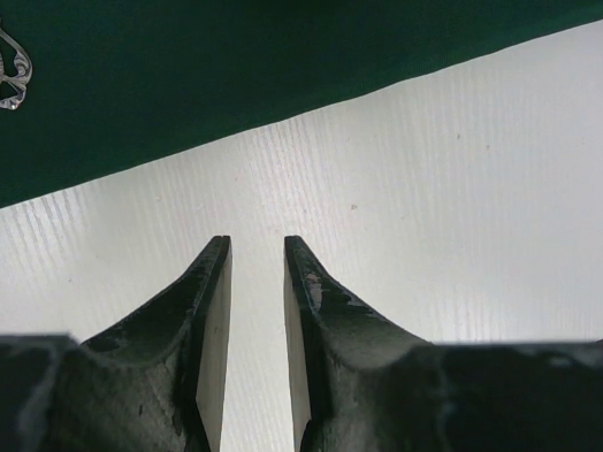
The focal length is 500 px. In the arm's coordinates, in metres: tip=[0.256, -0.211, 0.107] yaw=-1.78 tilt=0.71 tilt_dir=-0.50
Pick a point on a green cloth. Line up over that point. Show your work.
Green cloth: pixel (189, 48)
Going straight down, the gripper lands at: (211, 180)
Gap right in the picture ~ -0.010 m
Gap up in the picture ~ 0.061 m
Picture right, in the arm's axes = (cos(yaw), sin(yaw)) = (cos(-1.78), sin(-1.78)) = (-0.208, -0.978)
Picture up, in the arm's axes = (-sin(yaw), cos(yaw)) = (0.978, -0.208)
Move = gap right * picture right + gap up * picture up = -0.010 * (-0.208, -0.978) + 0.061 * (0.978, -0.208) = (0.062, -0.003) m
Goal = tip + move = (0.256, -0.211) + (0.062, -0.003) = (0.318, -0.214) m
Distance to move = sqrt(0.062**2 + (-0.003)**2) = 0.062 m
Lined up before moving (within 0.02 m)? 0.062 >= 0.02, so no
